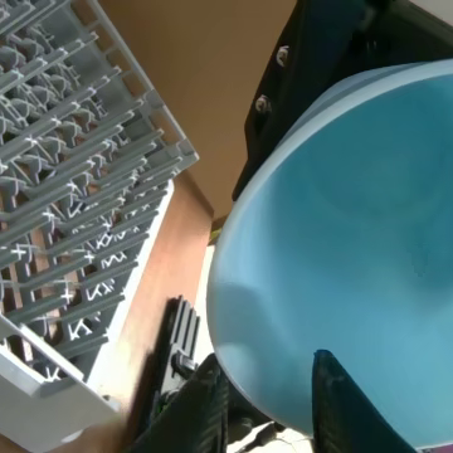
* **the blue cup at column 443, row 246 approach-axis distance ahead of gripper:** 5.3 centimetres
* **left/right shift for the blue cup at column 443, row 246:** 6.0 centimetres right
